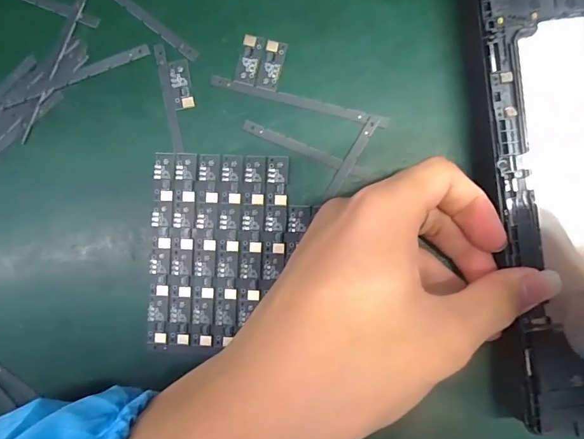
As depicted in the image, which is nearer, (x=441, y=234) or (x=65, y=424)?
(x=65, y=424)

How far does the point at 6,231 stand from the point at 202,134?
121 millimetres

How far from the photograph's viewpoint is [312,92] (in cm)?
20.9

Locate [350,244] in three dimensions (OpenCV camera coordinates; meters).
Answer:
(0.021, 0.009, 0.142)

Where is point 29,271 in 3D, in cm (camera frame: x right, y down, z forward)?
(-14.2, 2.8, 21.1)

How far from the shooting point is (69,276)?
21.0cm

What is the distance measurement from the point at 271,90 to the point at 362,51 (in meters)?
0.05

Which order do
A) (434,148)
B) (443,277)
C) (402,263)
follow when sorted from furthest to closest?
(434,148) → (443,277) → (402,263)

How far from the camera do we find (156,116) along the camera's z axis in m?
0.21

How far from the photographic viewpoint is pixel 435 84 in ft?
0.69

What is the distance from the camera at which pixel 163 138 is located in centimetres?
21.3

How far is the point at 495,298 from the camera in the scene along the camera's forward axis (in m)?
0.15

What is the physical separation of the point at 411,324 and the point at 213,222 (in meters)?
0.12

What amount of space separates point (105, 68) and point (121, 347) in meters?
0.15

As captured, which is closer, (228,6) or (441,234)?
(441,234)

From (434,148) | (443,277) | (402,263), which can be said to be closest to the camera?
(402,263)

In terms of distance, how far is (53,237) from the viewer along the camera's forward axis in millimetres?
213

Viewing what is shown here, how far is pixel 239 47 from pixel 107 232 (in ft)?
0.40

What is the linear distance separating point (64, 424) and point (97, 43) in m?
0.19

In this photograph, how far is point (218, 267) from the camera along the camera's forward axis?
20.8 cm

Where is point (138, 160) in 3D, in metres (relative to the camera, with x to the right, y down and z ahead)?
(-0.082, -0.032, 0.211)

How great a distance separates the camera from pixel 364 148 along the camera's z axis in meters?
0.21
